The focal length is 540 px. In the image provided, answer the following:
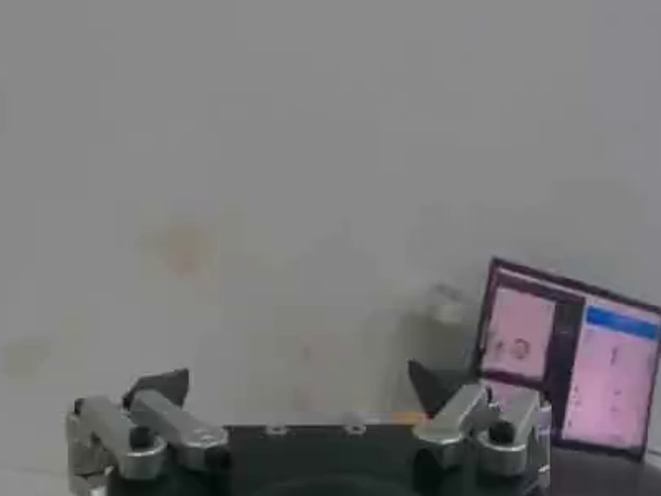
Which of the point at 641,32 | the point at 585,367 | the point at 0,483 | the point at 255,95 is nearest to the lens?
the point at 0,483

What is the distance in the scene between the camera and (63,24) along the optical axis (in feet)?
2.093

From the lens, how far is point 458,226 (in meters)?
0.842

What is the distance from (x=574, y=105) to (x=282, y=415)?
0.667 metres

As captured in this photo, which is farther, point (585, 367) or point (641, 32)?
point (641, 32)

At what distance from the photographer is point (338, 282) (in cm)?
78.2

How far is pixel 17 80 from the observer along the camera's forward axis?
0.623m

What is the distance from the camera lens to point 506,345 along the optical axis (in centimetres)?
77.6

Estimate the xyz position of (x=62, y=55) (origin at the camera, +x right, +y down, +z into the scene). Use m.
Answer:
(-0.335, -0.240, 0.639)

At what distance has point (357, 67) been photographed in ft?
2.542

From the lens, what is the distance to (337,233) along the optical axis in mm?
778

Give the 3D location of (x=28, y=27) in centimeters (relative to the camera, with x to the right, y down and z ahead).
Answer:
(-37.0, -27.1, 62.5)

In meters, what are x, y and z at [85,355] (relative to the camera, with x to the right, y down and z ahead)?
(-0.316, 0.139, 0.667)

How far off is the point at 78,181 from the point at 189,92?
185 millimetres

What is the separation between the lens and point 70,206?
65.2cm

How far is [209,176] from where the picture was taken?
0.712m

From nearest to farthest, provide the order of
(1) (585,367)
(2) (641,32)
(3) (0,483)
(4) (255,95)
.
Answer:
1. (3) (0,483)
2. (4) (255,95)
3. (1) (585,367)
4. (2) (641,32)

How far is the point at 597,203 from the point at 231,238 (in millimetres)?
613

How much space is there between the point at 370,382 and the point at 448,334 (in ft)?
0.463

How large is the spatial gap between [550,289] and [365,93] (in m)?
0.387

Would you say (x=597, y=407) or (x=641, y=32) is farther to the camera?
(x=641, y=32)

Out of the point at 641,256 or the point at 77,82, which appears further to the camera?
the point at 641,256

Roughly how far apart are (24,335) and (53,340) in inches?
1.42
